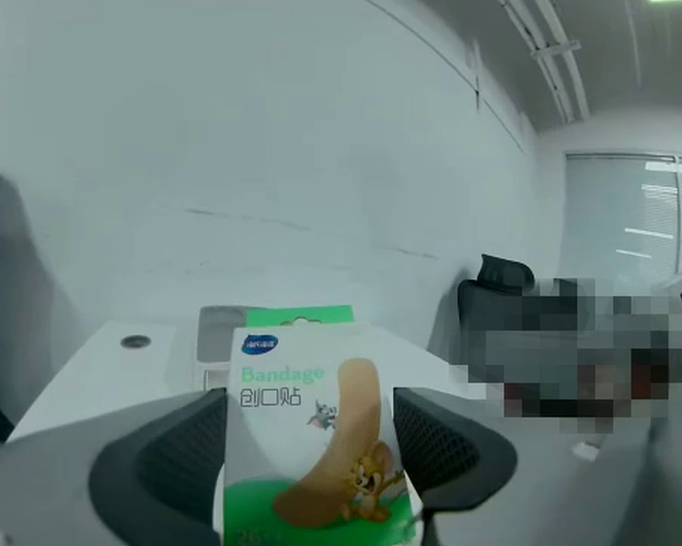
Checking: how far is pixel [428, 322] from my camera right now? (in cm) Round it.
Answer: 107 centimetres or so.
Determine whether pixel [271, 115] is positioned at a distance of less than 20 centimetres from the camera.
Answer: no
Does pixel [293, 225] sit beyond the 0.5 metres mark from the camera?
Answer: yes
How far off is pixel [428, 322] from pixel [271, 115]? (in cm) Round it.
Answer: My estimate is 106 centimetres.
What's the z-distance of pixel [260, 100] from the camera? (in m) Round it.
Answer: The camera is 0.52 metres from pixel [260, 100].
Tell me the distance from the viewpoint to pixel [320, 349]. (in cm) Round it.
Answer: Pixel [320, 349] sits about 10 centimetres away.
